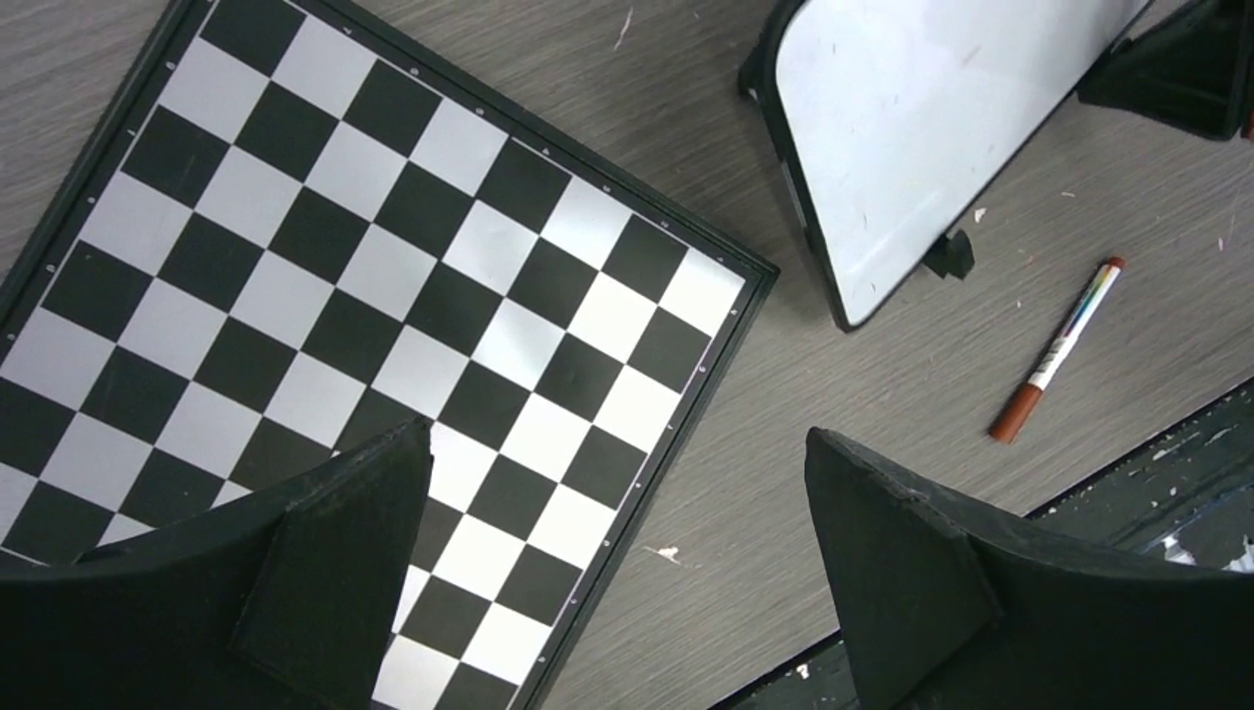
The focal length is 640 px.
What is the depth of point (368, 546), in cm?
11.2
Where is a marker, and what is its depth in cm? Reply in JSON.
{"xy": [1007, 425], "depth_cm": 39.7}
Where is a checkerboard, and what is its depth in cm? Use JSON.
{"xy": [346, 259], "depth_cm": 30.8}
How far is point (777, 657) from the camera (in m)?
0.39
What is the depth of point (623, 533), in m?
0.34
